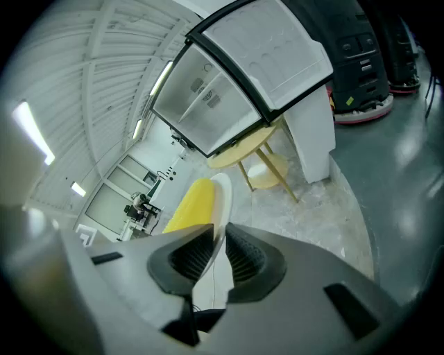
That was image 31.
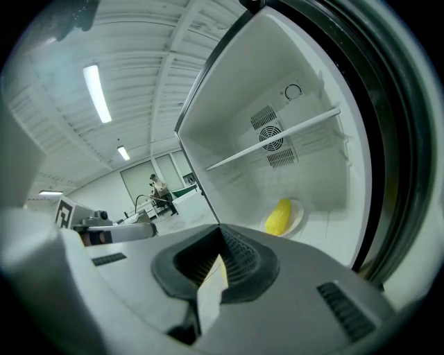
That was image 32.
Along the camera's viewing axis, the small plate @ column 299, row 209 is thirty centimetres out.
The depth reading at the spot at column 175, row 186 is four hundred twenty-four centimetres.
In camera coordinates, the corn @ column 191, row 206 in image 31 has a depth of thirteen centimetres.
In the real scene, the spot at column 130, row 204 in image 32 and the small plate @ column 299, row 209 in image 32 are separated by four hundred eighty-six centimetres, point to point.
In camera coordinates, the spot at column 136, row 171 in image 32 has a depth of three hundred fifty-six centimetres.
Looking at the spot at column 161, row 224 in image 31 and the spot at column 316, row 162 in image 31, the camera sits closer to the spot at column 316, row 162 in image 31.
